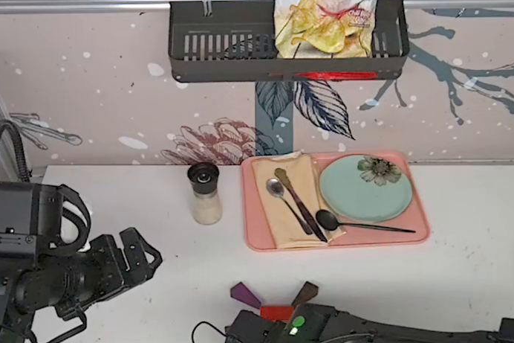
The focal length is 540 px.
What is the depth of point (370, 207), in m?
1.127
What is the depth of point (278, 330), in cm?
68.0
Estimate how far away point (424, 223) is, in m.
1.121
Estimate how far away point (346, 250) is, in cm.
108.5
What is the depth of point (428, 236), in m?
1.097
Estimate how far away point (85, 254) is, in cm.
61.7
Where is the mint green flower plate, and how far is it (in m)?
(352, 188), 1.174 m
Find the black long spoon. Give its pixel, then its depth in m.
(326, 219), 1.108 m
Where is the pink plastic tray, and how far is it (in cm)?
(309, 201), 115.3 cm
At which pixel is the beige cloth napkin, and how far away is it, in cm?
(286, 230), 110.6 cm
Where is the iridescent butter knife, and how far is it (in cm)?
(318, 231), 110.4 cm
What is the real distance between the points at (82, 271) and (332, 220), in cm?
63.7
